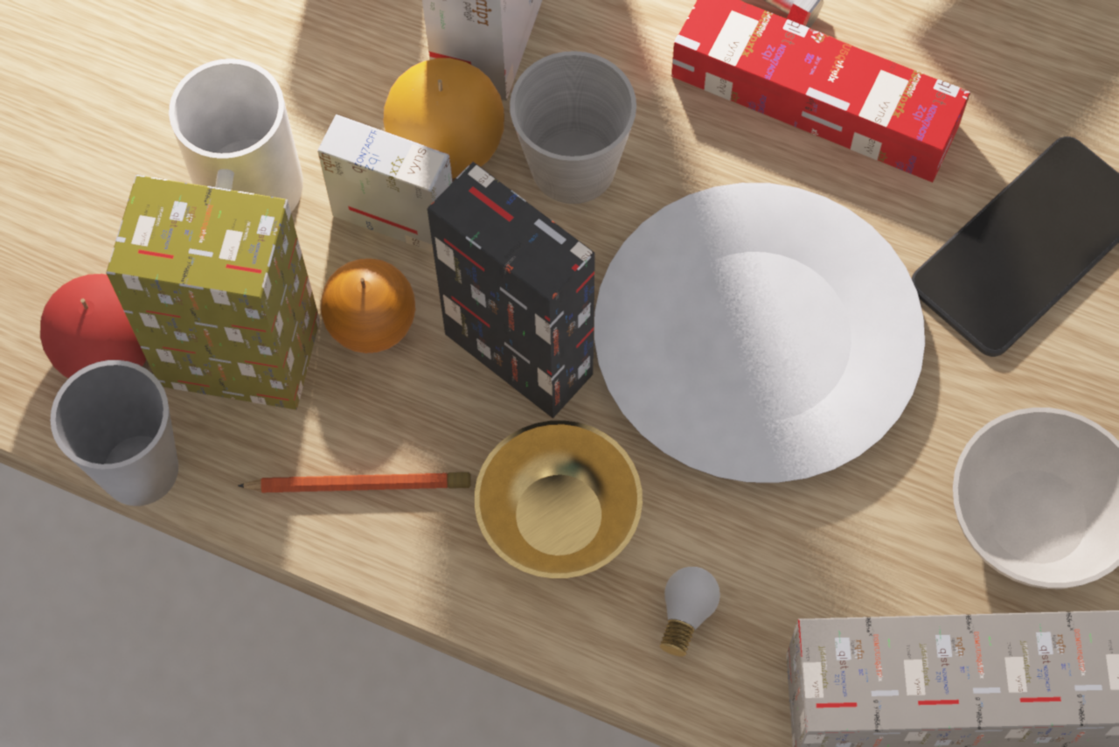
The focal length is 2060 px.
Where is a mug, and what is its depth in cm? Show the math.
Pixel: (235, 123)
Edges: (182, 154), (289, 127)
Size in pixels = √((289 - 182)² + (154 - 127)²) = 110 px
Physical size ≈ 6.8 cm
Depth = focal length · physical size / size in pixels = 2060 · 6.8 / 110 = 127.3 cm
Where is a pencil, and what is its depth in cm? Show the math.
Pixel: (360, 482)
Edges: (238, 485), (470, 479)
Size in pixels = √((470 - 238)² + (485 - 479)²) = 232 px
Physical size ≈ 14.4 cm
Depth = focal length · physical size / size in pixels = 2060 · 14.4 / 232 = 127.9 cm
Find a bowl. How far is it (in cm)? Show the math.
Pixel: (1041, 497)
Edges: (1035, 408), (1035, 586)
Size in pixels = 586 - 408 = 178 px
Physical size ≈ 10.9 cm
Depth = focal length · physical size / size in pixels = 2060 · 10.9 / 178 = 126.1 cm
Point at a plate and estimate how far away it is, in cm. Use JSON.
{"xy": [759, 332], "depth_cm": 131.6}
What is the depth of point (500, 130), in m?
1.334
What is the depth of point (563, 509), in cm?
126.9
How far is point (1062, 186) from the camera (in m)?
1.351
